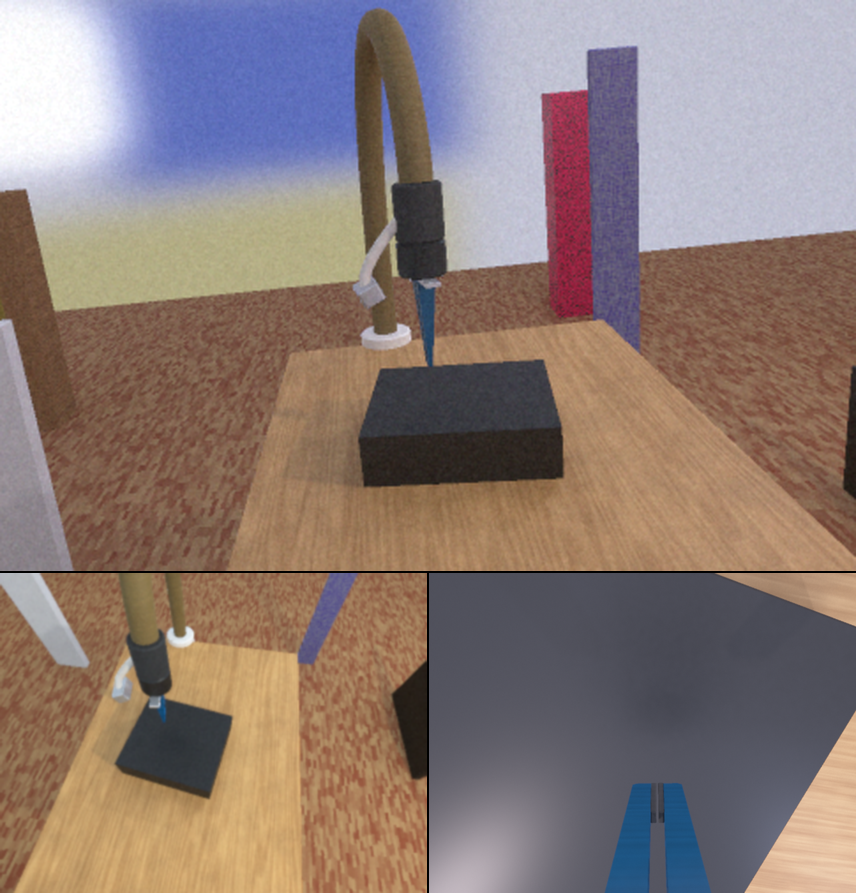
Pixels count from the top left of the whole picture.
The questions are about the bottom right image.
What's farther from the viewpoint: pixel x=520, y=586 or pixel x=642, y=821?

It would be pixel x=520, y=586.

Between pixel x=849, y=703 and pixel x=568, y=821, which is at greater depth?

I'd go with pixel x=568, y=821.

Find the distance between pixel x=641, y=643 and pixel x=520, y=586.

Roughly 50 mm.

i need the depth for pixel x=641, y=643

The camera is 122 mm from pixel x=641, y=643.

